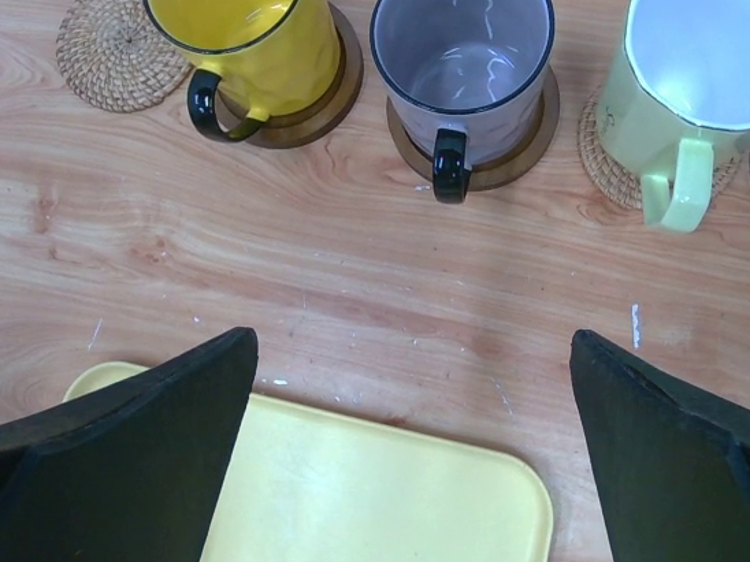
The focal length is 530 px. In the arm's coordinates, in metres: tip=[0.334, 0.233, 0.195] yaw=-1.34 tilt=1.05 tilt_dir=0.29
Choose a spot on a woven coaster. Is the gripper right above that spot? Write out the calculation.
Woven coaster: pixel (117, 62)
Going straight down, the gripper lands at: (451, 360)
Gap right in the picture ≈ -0.235 m
Gap up in the picture ≈ 0.207 m
Picture right, in the arm's axes = (cos(yaw), sin(yaw)) = (cos(-1.34), sin(-1.34)) = (0.229, -0.973)
Picture up, in the arm's axes = (-sin(yaw), cos(yaw)) = (0.973, 0.229)
Move = gap right × picture right + gap up × picture up = -0.235 × (0.229, -0.973) + 0.207 × (0.973, 0.229) = (0.148, 0.276) m
Target = tip + move = (0.334, 0.233) + (0.148, 0.276) = (0.482, 0.509) m
Length of the move = √(0.148² + 0.276²) = 0.313 m
Lined up (within 0.02 m)? 0.313 ≥ 0.02, so no
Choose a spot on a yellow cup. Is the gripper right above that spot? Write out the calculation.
Yellow cup: pixel (248, 17)
Going straight down, the gripper lands at: (451, 360)
Gap right in the picture ≈ -0.131 m
Gap up in the picture ≈ 0.221 m
Picture right, in the arm's axes = (cos(yaw), sin(yaw)) = (cos(-1.34), sin(-1.34)) = (0.229, -0.973)
Picture up, in the arm's axes = (-sin(yaw), cos(yaw)) = (0.973, 0.229)
Move = gap right × picture right + gap up × picture up = -0.131 × (0.229, -0.973) + 0.221 × (0.973, 0.229) = (0.185, 0.178) m
Target = tip + move = (0.334, 0.233) + (0.185, 0.178) = (0.519, 0.411) m
Length of the move = √(0.185² + 0.178²) = 0.257 m
Lined up (within 0.02 m)? 0.257 ≥ 0.02, so no
